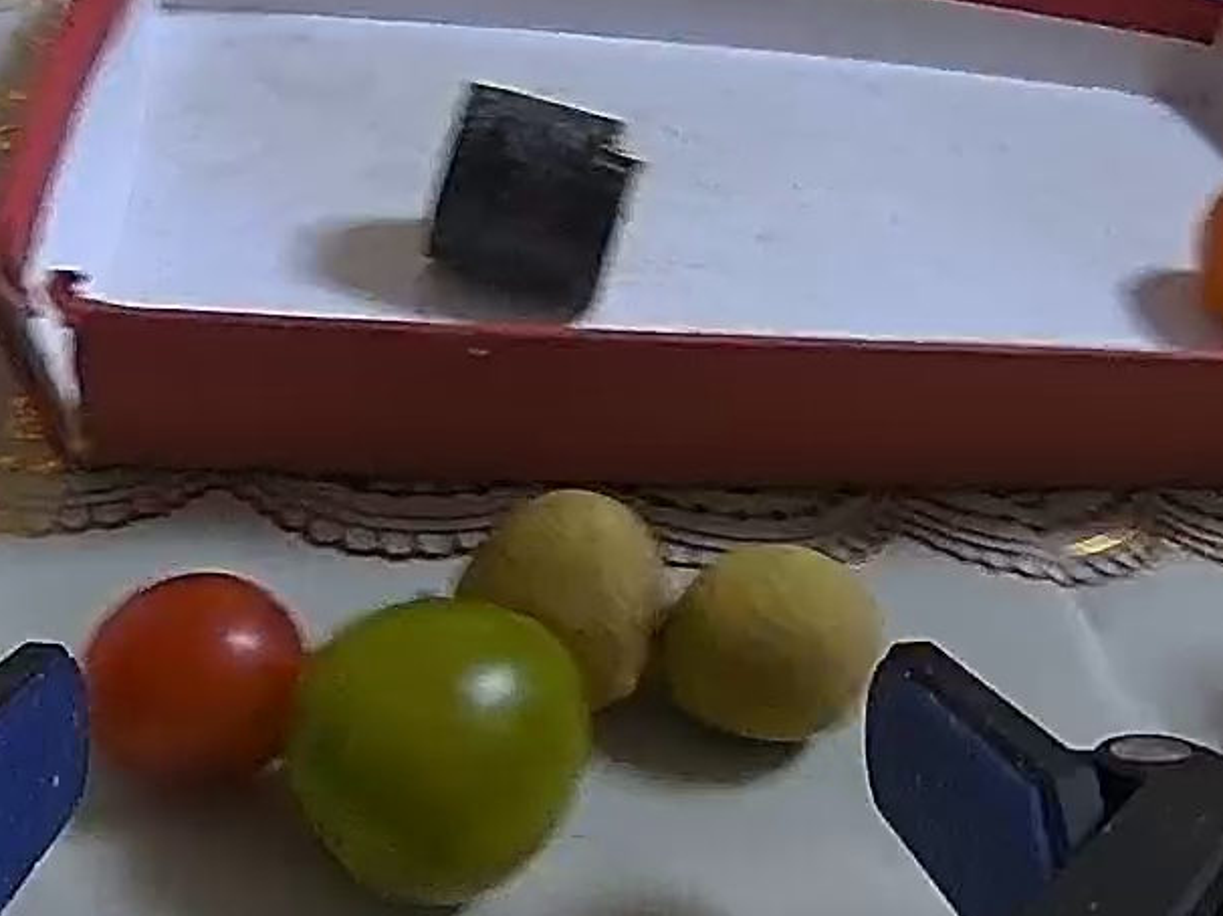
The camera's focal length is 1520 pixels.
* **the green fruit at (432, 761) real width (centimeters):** 3.4
